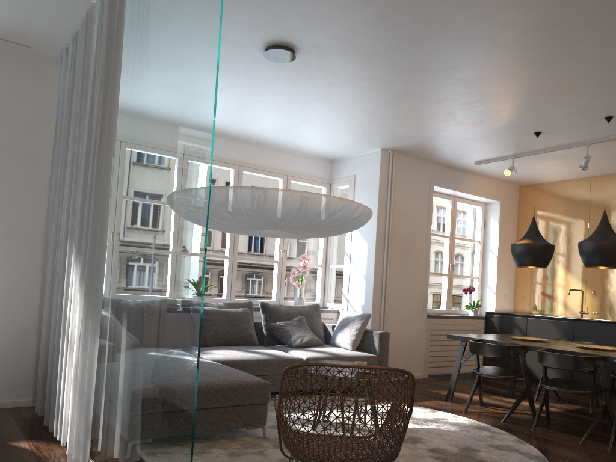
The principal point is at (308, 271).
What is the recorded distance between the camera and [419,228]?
267 inches

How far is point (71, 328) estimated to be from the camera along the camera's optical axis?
3154 mm

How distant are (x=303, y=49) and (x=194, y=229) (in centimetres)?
232

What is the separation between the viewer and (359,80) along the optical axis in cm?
436

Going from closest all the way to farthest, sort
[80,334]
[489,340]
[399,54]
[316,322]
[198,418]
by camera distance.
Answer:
1. [80,334]
2. [198,418]
3. [399,54]
4. [489,340]
5. [316,322]

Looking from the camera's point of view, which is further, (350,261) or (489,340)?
(350,261)

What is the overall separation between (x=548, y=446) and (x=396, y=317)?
2.79 meters

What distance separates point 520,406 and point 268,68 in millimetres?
4023

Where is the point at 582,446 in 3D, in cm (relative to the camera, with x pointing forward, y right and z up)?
(403, 208, -133)

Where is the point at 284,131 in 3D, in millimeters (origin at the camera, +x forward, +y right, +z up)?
(5912, -257, 1551)

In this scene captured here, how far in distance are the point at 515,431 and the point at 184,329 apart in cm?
334

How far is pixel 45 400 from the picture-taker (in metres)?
3.78

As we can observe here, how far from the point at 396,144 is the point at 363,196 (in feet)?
2.51

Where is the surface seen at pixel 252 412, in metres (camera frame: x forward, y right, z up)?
(3.62, -0.37, -0.96)

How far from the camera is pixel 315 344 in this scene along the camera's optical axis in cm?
571

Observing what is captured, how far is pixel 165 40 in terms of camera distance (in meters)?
2.50

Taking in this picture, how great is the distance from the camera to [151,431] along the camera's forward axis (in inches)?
90.9

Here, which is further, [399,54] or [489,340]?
[489,340]

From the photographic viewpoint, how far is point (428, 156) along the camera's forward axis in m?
6.62

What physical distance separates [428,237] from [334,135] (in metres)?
1.88

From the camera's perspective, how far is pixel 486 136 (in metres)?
5.64

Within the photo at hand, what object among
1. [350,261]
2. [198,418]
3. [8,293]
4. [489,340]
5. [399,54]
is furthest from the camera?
[350,261]

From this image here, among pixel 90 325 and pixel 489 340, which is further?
pixel 489 340
